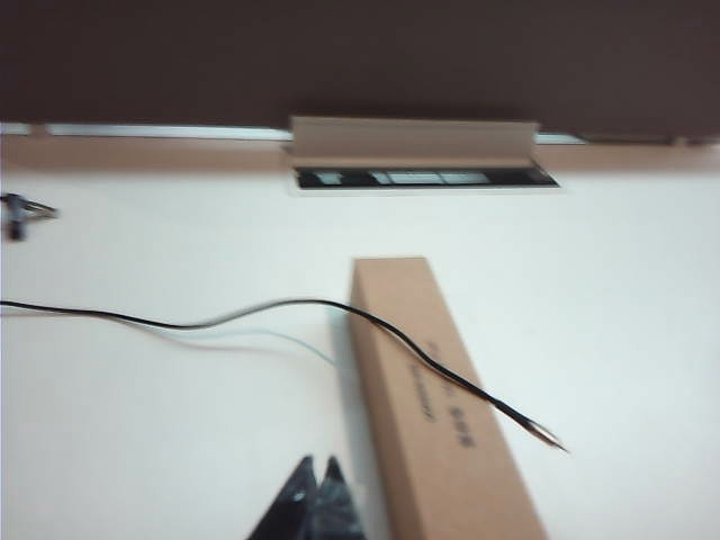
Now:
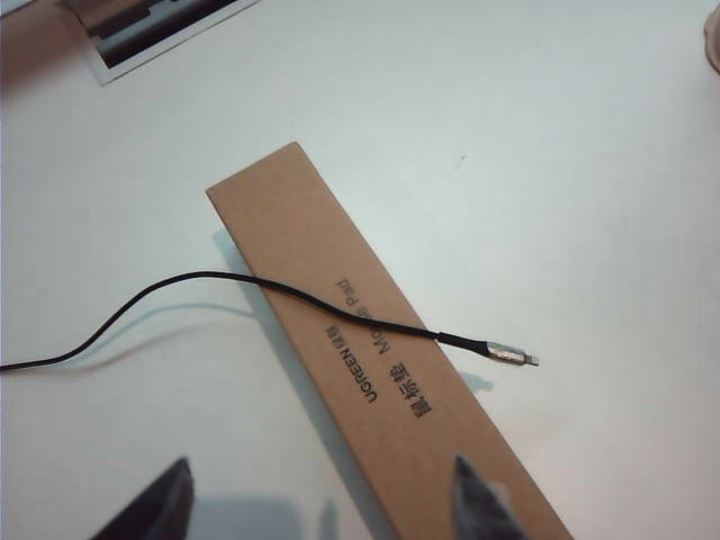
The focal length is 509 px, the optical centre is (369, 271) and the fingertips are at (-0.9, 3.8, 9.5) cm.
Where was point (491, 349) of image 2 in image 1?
[531, 424]
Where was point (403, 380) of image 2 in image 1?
[459, 419]
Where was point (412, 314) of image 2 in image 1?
[478, 382]
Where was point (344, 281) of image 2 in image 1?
[434, 343]
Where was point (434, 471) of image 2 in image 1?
[464, 486]
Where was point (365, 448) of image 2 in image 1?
[413, 449]
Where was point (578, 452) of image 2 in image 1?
out of view
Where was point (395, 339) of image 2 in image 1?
[460, 391]
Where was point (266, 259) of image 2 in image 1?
[381, 308]
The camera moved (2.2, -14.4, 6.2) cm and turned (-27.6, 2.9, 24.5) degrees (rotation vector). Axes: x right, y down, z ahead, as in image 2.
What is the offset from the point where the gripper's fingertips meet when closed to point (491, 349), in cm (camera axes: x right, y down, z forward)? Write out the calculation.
Same point in image 1: (531, 424)
Lens distortion: small
Corrected for the turn = (531, 424) rotated by (27.6, -2.9, -24.5) degrees = (500, 105)
Shift in y = 105 − 349 = -244 px
Pixels from centre = 105 − 271 = -166 px
Depth = (focal length × move down − pixels from centre × move ahead) ÷ shift = (509 × (-14.4) − (-166) × 6.2) ÷ (-244) = (-7329.6 − (-1029.2)) ÷ (-244) = -6300.4 ÷ (-244) = 25.8 cm
Right of the camera = (x − centre x) × depth ÷ focal length = (491 − 369) × 25.8 ÷ 509 = 6.2 cm
Down from the camera = (y − centre y) × depth ÷ focal length = (349 − 271) × 25.8 ÷ 509 = 4.0 cm
Offset = (right, down, depth) − fingertips = (6.2, 4.0, 25.8) − (-0.9, 3.8, 9.5) = (7.1, 0.2, 16.3) cm
If I closed now, would that point be between the fingertips? no
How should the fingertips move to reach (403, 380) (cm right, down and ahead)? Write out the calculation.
Same point in image 1: (459, 419)
Lens distortion: small
Corrected for the turn = (459, 419) rotated by (27.6, -2.9, -24.5) degrees = (433, 131)
Shift in y = 131 − 380 = -249 px
Pixels from centre = 131 − 271 = -140 px
Depth = (focal length × move down − pixels from centre × move ahead) ÷ shift = (509 × (-14.4) − (-140) × 6.2) ÷ (-249) = (-7329.6 − (-868)) ÷ (-249) = -6461.6 ÷ (-249) = 26.0 cm
Right of the camera = (x − centre x) × depth ÷ focal length = (403 − 369) × 26.0 ÷ 509 = 1.7 cm
Down from the camera = (y − centre y) × depth ÷ focal length = (380 − 271) × 26.0 ÷ 509 = 5.6 cm
Offset = (right, down, depth) − fingertips = (1.7, 5.6, 26.0) − (-0.9, 3.8, 9.5) = (2.6, 1.8, 16.5) cm
If I closed now, would that point be between the fingertips? no
